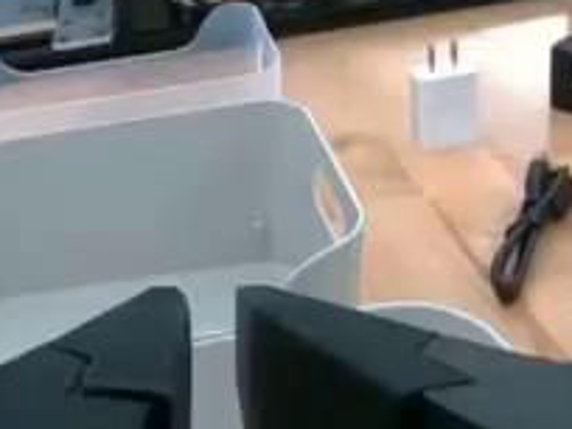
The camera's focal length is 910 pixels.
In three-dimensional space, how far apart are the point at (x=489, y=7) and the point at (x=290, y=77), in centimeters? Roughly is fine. ~20 cm
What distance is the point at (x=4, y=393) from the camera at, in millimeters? ~60 mm
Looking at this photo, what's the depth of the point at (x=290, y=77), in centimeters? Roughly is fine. ~70 cm
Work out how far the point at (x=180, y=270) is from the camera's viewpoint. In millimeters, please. ~455 mm
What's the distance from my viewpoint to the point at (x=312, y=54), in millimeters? ~730 mm
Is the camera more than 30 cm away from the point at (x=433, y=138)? Yes
